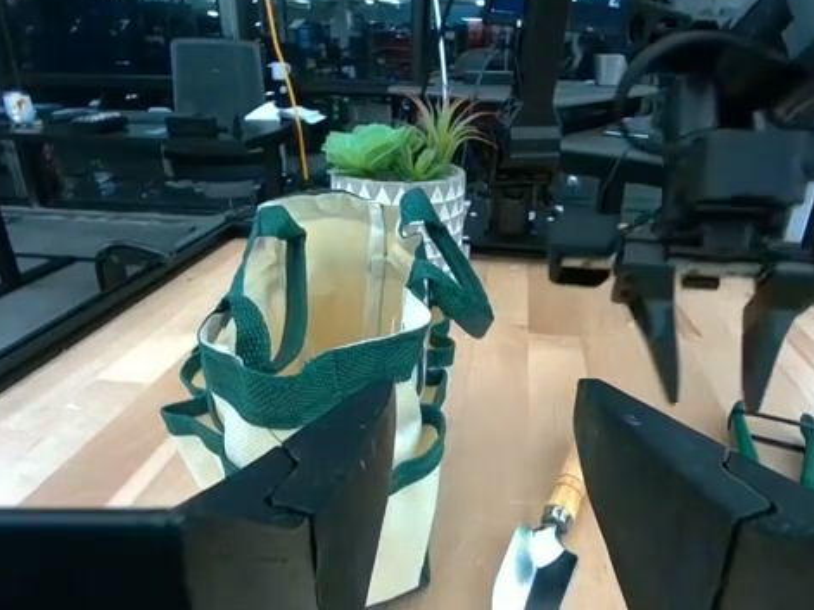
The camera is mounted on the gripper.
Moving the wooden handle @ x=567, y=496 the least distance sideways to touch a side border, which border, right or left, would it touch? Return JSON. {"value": "right"}
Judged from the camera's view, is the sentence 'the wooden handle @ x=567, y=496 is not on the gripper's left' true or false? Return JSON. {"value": "true"}
